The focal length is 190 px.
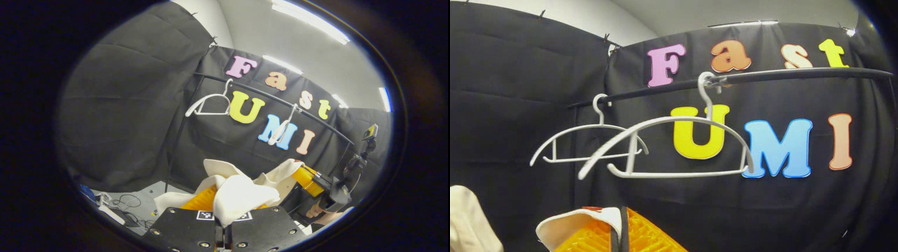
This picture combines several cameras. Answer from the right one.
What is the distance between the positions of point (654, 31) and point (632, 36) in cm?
52.0

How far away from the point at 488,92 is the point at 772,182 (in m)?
1.526

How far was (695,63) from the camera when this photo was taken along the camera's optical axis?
1060 millimetres

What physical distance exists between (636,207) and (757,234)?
762 mm

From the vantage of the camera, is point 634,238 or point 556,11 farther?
point 556,11

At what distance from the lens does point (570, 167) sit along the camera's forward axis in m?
1.029

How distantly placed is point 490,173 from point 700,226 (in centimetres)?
118.6

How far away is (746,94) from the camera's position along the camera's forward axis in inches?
35.95

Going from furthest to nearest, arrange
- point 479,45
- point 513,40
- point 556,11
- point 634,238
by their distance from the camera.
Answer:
point 556,11, point 513,40, point 479,45, point 634,238

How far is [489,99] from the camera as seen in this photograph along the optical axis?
0.591 meters

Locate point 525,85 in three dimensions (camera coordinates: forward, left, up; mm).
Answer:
(773, 804, 275)

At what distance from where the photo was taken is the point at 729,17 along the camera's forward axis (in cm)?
217.6

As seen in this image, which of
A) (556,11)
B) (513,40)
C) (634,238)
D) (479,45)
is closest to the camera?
(634,238)

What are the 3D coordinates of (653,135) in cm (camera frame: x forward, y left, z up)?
(109.0, 12.0, -6.2)

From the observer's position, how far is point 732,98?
0.942m

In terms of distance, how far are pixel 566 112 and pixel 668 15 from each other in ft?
7.900

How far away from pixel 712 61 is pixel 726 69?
98 mm

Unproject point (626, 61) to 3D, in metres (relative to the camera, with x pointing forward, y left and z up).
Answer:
(1.250, 0.324, 0.530)

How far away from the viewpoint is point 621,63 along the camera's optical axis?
4.146ft

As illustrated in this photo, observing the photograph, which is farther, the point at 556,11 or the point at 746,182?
the point at 556,11

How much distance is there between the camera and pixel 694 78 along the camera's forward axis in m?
1.049

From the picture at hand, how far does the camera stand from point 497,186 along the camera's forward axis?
59.8cm

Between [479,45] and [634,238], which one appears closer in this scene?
[634,238]
